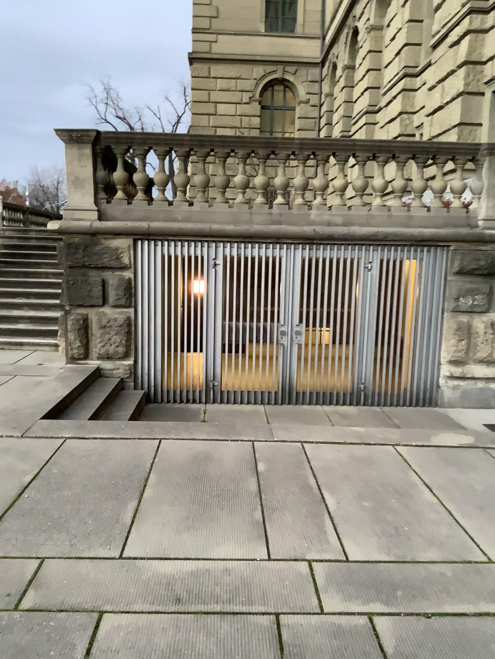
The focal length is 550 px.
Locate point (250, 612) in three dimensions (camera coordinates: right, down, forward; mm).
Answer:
(15, 1240, 2338)

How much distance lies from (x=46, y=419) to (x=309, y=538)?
2722 mm

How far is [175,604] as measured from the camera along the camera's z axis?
2375mm

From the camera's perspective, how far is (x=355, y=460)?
4.06 metres

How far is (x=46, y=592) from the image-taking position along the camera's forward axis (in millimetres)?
2420

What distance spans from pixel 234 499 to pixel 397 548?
101 centimetres

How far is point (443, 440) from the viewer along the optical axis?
452 cm

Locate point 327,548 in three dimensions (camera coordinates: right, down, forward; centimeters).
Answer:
(42, 118, 286)

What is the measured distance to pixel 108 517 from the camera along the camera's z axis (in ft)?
10.1

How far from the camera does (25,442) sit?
4176 mm

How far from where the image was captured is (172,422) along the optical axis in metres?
4.90

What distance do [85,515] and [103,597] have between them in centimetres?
76

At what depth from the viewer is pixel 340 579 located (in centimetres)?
259

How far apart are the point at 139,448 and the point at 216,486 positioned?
0.89m

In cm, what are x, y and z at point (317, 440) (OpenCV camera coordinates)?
(58, 97, 448)

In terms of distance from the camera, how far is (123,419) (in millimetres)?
4852
